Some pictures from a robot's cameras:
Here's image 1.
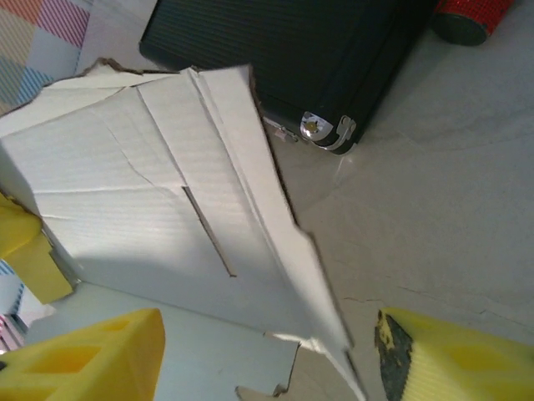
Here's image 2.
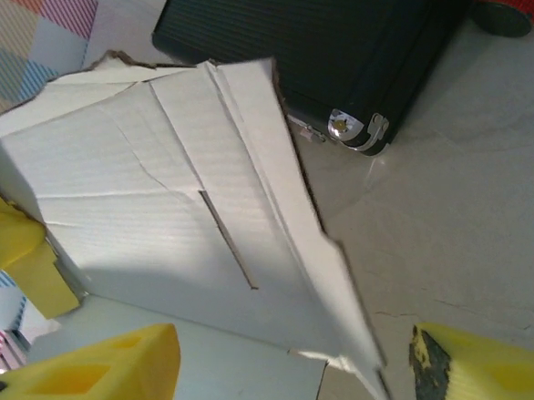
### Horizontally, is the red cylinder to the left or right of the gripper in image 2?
right

